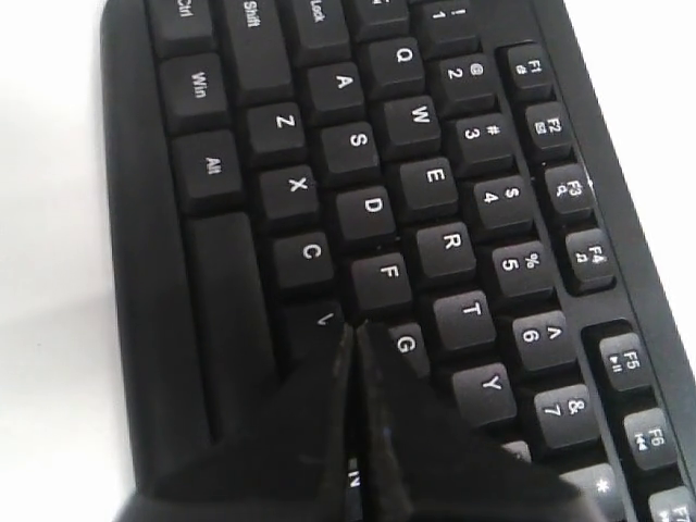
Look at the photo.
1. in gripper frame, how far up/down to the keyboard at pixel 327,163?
up by 4.2 cm
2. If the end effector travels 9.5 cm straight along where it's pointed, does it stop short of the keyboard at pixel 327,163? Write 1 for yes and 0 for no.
0
